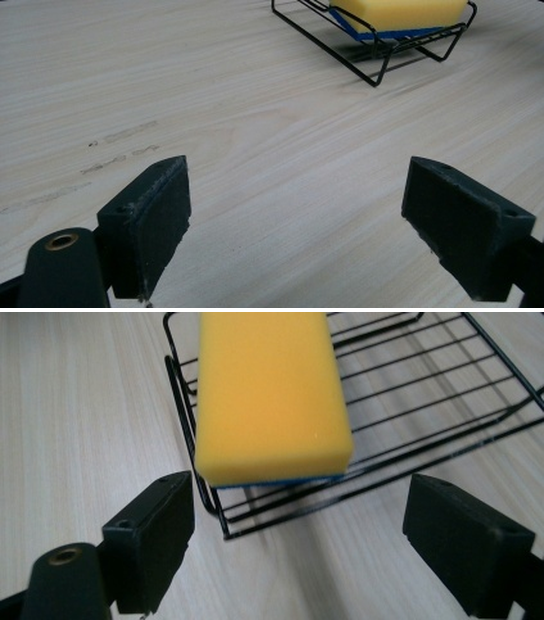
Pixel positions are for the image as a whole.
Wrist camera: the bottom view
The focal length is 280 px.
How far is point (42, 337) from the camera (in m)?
0.255
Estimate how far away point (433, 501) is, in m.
0.081
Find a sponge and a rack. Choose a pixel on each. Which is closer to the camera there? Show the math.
Sponge: at (270, 394), depth ≈ 12.8 cm
Rack: at (443, 394), depth ≈ 20.2 cm
Depths: 12.8 < 20.2
Answer: sponge
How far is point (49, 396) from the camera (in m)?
0.228
